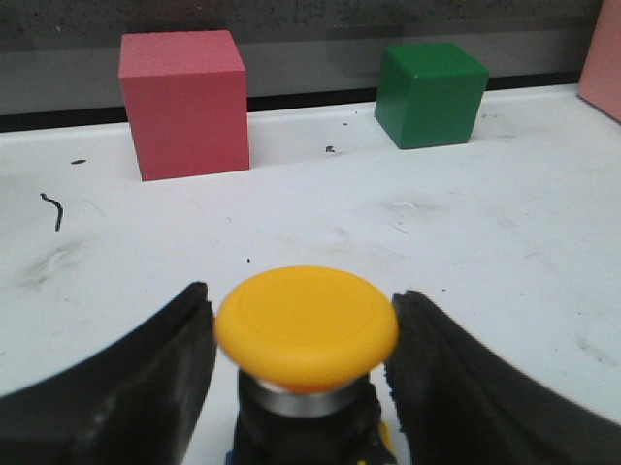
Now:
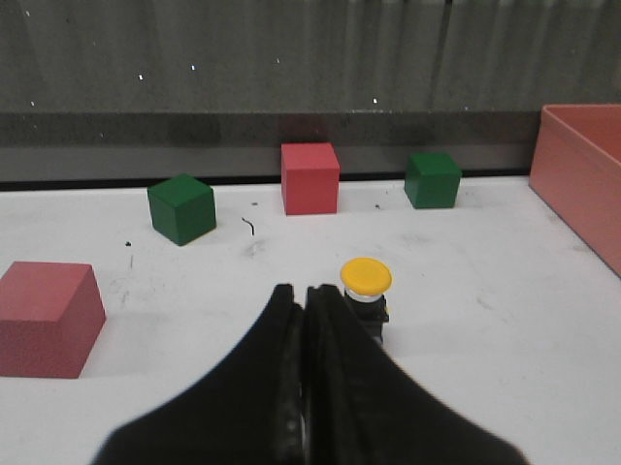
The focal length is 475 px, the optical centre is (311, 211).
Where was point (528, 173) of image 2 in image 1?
[576, 80]
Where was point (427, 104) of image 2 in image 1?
out of view
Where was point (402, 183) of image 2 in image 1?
[371, 107]
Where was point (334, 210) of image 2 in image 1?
[244, 163]
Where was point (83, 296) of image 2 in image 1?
out of view
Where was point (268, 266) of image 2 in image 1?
[74, 309]
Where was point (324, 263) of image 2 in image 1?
[217, 285]
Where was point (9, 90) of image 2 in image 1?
out of view
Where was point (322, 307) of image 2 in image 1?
on the gripper
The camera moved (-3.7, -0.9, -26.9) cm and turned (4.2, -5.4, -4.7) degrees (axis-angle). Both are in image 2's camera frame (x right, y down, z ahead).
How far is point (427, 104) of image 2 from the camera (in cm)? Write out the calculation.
Match in image 1: out of view, so can't triangulate
Estimated depth ≈ 58.6 cm
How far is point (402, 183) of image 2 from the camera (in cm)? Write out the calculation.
Match in image 1: (371, 107)
Lens distortion: small
Corrected for the turn = (371, 107) rotated by (-4.2, 5.4, 4.7) degrees = (423, 149)
Disparity in y = 149 - 183 = -34 px
Pixels from centre = 149 - 211 = -62 px
Depth = (focal length * move down - pixels from centre * move ahead) / disparity = (475 * (-0.9) - (-62) * (-26.9)) / (-34) = (-427.5 - 1667.8) / (-34) = -2095.3 / (-34) = 61.6 cm
